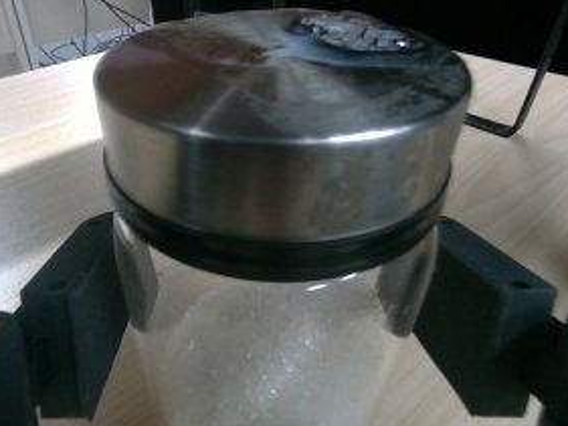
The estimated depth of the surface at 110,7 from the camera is 1.14 meters.
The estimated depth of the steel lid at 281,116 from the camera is 0.06 meters.
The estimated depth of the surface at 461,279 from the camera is 0.08 meters.
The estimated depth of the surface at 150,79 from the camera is 0.06 meters.
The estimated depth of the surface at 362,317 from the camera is 0.07 meters.
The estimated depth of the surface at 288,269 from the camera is 0.06 meters.
